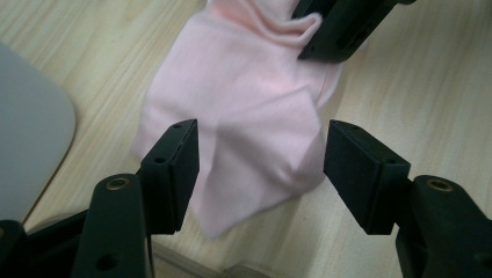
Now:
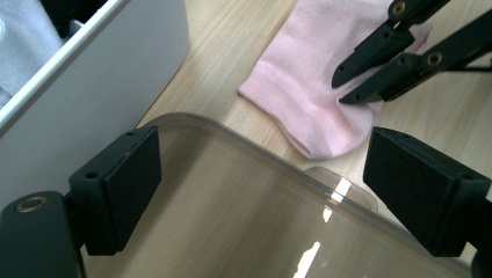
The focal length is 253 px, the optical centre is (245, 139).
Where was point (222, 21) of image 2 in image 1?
[121, 80]
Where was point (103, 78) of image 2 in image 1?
out of view
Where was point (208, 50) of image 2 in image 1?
[104, 121]
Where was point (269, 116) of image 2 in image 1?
hidden
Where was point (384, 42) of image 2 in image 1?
moved
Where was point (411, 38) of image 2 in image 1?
moved
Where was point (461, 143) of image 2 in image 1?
hidden
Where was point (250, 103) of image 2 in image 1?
hidden
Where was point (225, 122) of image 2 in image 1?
hidden
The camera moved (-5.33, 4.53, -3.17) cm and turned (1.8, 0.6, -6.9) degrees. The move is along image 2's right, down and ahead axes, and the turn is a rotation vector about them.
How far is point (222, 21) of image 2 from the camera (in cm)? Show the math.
In image 1: (121, 80)
Lens distortion: small
With the camera's turn undone = (121, 80) rotated by (-1.8, -0.6, 6.9) degrees = (126, 73)
Parallax in x = 126 - 222 = -96 px
Pixels from centre = 126 - 245 = -119 px
Depth = (focal length × move right - pixels from centre × move ahead) / parallax = (253 × (-5.33) - (-119) × (-3.17)) / (-96) = (-1348.49 - 377.23) / (-96) = -1725.72 / (-96) = 18.0 cm
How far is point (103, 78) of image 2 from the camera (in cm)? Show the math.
In image 1: out of view, so can't triangulate
Estimated depth ≈ 10.1 cm
